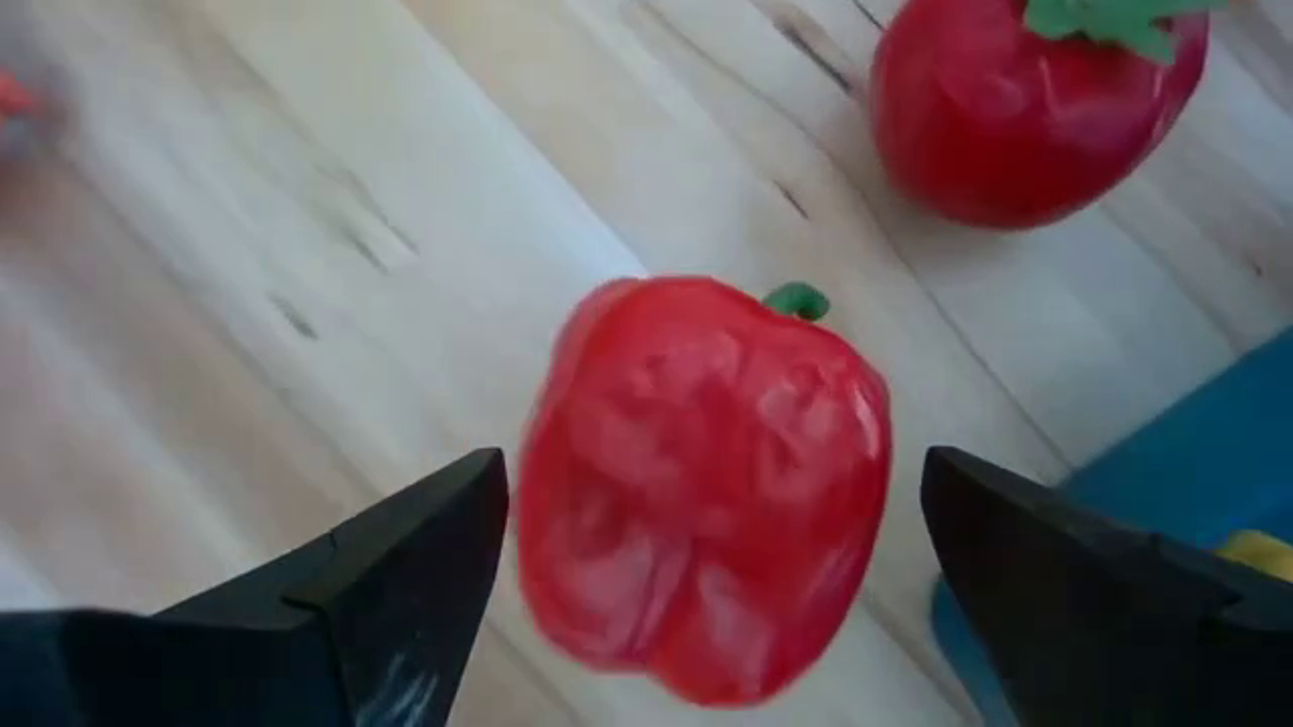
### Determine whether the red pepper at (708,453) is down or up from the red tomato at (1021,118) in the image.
Down.

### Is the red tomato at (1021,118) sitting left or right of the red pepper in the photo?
Right.

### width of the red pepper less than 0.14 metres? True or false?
True.

